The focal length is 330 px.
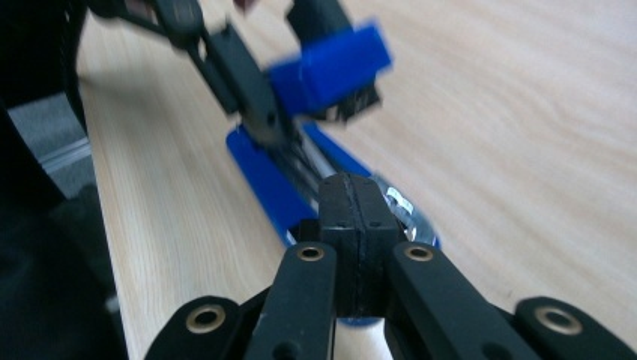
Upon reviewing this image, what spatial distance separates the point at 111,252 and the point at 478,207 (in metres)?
0.19

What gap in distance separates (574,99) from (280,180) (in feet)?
0.59

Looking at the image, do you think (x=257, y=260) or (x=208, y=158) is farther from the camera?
(x=208, y=158)

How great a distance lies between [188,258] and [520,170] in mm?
173

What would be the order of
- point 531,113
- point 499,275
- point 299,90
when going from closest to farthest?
point 299,90
point 499,275
point 531,113

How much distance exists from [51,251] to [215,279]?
0.467 feet

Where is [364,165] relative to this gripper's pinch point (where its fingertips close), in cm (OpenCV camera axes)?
(1.5, -1.4, 5.6)

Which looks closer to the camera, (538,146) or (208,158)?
(538,146)

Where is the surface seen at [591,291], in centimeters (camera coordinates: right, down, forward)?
(10.7, 4.4, 12.7)

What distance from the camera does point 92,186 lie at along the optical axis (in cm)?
32.4

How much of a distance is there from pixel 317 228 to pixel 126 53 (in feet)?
1.03

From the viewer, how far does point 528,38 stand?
0.772 feet

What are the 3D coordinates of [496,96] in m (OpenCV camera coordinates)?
(0.111, -0.052, 0.202)

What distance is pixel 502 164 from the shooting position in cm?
17.0

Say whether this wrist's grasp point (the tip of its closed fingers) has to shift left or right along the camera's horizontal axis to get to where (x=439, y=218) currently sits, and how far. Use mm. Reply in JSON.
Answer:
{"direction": "right", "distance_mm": 49}

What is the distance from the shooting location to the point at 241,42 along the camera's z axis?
92 mm

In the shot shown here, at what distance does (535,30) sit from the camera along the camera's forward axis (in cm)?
23.9

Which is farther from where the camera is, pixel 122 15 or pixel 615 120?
pixel 615 120

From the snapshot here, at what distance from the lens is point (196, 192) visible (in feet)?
0.61

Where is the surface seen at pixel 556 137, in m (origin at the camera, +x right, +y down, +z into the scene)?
(0.130, -0.023, 0.176)

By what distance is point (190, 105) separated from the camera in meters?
0.24

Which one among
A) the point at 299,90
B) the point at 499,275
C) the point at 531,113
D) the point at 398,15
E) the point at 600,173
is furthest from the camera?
the point at 398,15

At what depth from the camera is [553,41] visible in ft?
0.75

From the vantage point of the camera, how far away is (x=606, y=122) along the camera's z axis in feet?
0.58

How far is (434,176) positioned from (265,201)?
89 millimetres

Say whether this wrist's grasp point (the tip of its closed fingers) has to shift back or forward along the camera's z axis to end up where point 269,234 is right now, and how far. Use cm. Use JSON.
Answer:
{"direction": "forward", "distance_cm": 5.0}

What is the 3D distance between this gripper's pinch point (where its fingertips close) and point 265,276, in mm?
62
